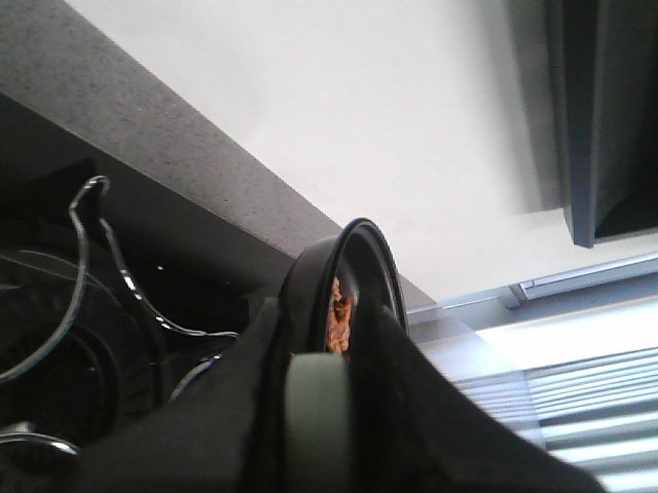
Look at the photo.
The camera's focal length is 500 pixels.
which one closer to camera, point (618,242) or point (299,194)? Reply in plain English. In the comparison between point (618,242) and point (299,194), the closer to the camera is point (299,194).
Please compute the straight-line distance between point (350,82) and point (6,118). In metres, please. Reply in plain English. The distance separating point (350,82) and point (6,118) is roughly 0.272 meters.
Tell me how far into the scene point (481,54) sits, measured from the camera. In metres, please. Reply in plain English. The distance between the lens and point (481,54) is 0.438 meters.
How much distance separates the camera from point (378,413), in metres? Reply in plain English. In camera coordinates, point (378,413) has a depth of 0.091 meters.
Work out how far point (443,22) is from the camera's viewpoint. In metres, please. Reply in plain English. Looking through the camera, point (443,22) is about 0.399 meters away.
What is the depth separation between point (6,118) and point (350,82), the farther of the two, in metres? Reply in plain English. Point (350,82) is more remote from the camera than point (6,118) by 0.175 meters.
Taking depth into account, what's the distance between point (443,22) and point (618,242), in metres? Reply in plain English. The straight-line distance between point (443,22) and point (618,242) is 0.721 meters.
